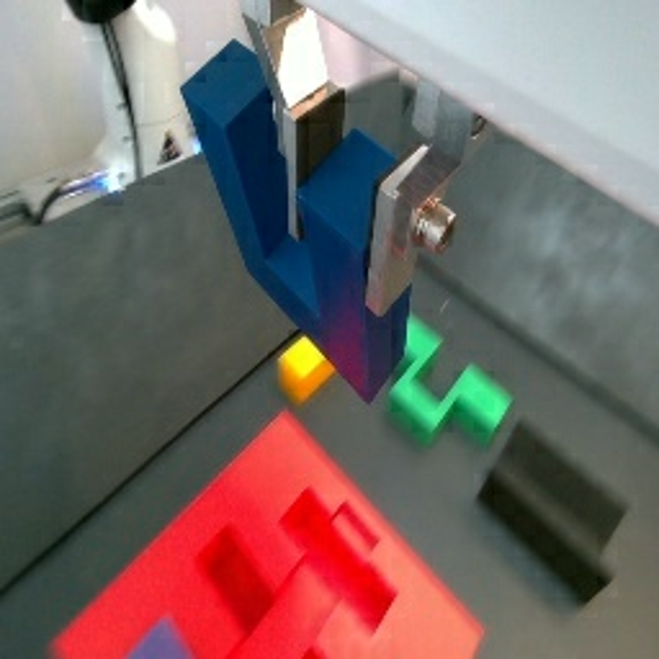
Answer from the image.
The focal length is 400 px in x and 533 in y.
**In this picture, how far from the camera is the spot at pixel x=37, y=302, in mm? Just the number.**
372

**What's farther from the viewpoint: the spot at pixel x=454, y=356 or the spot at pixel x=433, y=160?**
spot at pixel x=454, y=356

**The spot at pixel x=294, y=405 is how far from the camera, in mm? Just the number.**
492

